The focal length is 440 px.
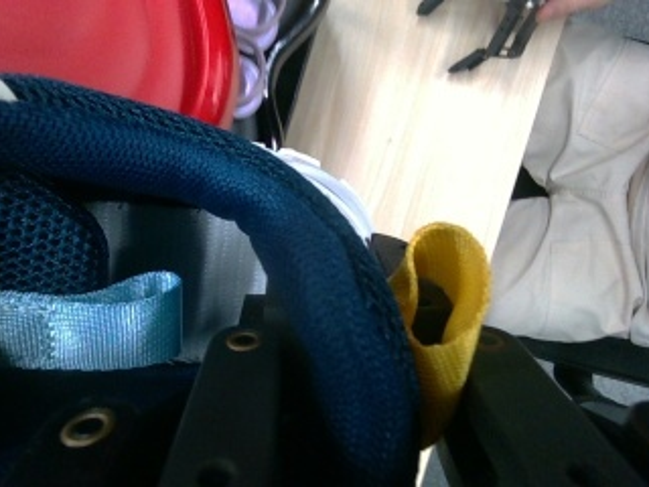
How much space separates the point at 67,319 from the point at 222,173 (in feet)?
0.149

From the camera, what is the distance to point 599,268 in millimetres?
579

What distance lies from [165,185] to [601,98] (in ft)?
2.129

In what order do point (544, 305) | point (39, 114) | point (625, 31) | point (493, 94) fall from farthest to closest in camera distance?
point (625, 31), point (544, 305), point (493, 94), point (39, 114)

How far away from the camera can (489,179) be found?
514 mm

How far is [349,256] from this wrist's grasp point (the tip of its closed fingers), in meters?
0.043

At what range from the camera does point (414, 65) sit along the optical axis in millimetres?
507

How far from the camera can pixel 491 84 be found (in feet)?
1.668

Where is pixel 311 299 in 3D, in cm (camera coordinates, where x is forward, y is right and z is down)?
(7.0, -0.2, 0.9)

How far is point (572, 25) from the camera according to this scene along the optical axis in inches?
23.03

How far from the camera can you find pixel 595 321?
592 millimetres

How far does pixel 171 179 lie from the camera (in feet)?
0.242

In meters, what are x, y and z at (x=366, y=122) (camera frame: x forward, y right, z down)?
(0.510, 0.047, -0.139)

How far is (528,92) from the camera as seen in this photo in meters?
0.509

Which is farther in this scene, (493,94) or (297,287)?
(493,94)

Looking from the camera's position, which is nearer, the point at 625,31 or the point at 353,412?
the point at 353,412

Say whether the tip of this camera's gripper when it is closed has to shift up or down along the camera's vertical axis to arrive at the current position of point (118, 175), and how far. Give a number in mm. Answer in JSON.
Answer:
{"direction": "up", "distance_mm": 19}

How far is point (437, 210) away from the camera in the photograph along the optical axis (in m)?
0.516

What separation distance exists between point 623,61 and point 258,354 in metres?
0.676

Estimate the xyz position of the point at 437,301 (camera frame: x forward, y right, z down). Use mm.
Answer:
(88, 22, 11)

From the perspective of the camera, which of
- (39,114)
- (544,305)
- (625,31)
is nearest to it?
(39,114)

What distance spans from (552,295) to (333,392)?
59.9 cm

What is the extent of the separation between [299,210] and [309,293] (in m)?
0.014

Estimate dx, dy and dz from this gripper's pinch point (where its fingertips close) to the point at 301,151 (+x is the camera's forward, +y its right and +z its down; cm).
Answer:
(39.6, -3.1, -11.4)

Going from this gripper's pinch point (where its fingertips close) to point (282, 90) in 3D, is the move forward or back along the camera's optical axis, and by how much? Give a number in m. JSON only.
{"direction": "forward", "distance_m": 0.385}

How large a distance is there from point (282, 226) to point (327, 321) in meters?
0.017

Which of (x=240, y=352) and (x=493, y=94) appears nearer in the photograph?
(x=240, y=352)
